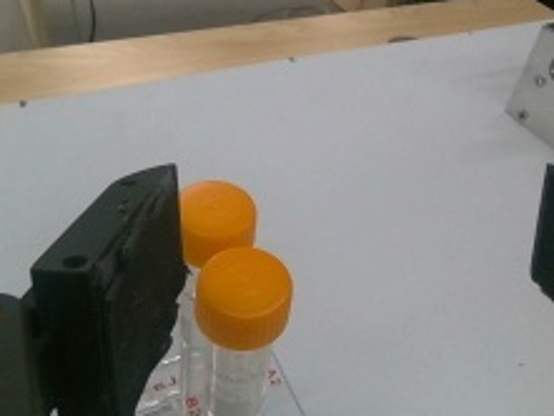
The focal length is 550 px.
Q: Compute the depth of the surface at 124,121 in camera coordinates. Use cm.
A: 35.2 centimetres.
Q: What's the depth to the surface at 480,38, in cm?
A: 51.0 centimetres.
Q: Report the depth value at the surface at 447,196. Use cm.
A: 33.4 centimetres.
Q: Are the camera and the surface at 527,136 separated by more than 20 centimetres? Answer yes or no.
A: Yes.
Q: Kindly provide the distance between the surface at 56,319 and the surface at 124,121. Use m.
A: 0.300 metres.
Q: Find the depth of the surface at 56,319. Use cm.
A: 6.9 centimetres.
